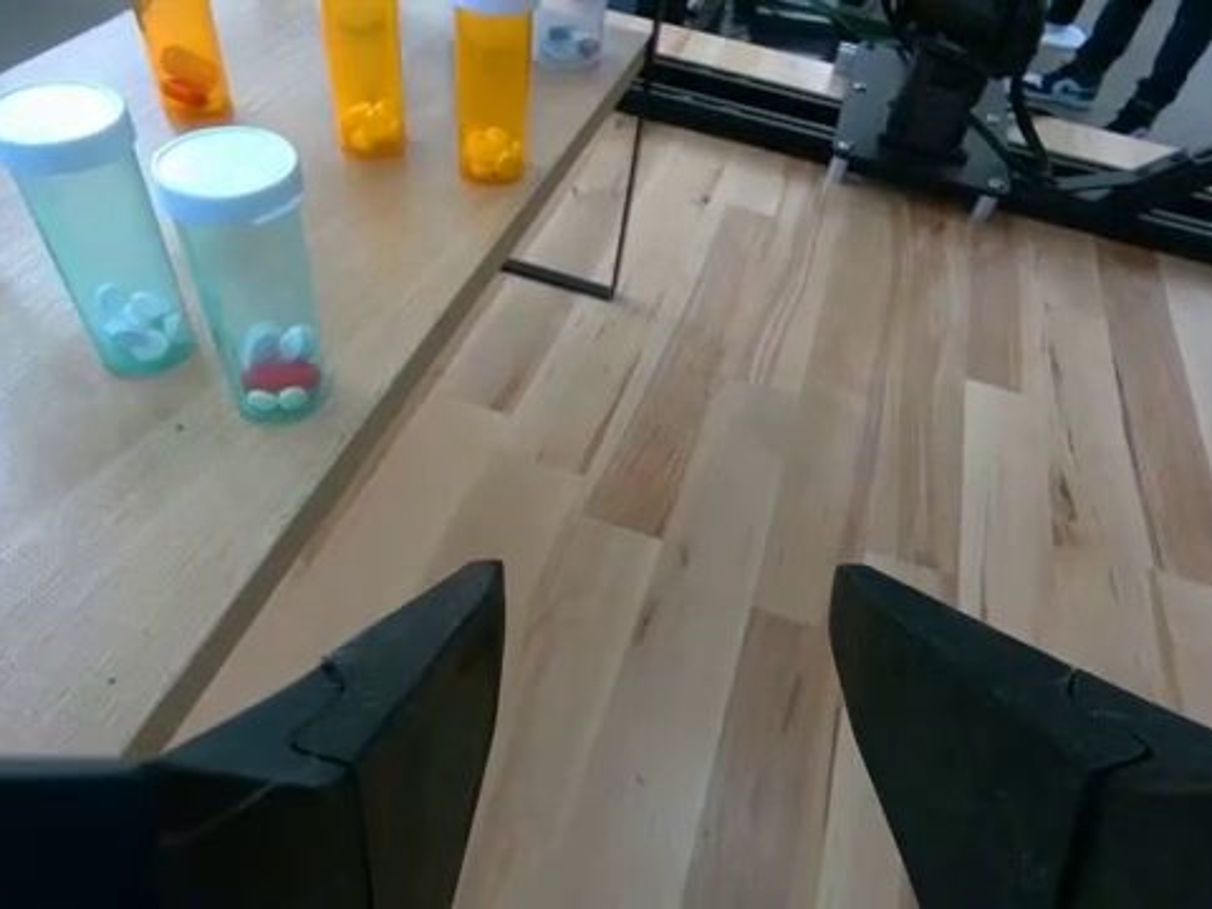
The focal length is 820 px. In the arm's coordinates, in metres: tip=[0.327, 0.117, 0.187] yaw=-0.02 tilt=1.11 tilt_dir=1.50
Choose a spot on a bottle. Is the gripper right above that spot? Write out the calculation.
Bottle: pixel (56, 124)
Spot straight below the gripper: below the picture
Offset right in the picture ≈ -0.119 m
Offset up in the picture ≈ 0.094 m
Picture right, in the arm's axes = (cos(yaw), sin(yaw)) = (cos(-0.02), sin(-0.02)) = (1.000, -0.020)
Picture up, in the arm's axes = (-sin(yaw), cos(yaw)) = (0.020, 1.000)
Move = offset right × picture right + offset up × picture up = -0.119 × (1.000, -0.020) + 0.094 × (0.020, 1.000) = (-0.117, 0.096) m
Goal = tip + move = (0.327, 0.117) + (-0.117, 0.096) = (0.210, 0.213) m
Length of the move = √((-0.117)² + 0.096²) = 0.151 m
Lined up (within 0.02 m)? 0.151 ≥ 0.02, so no
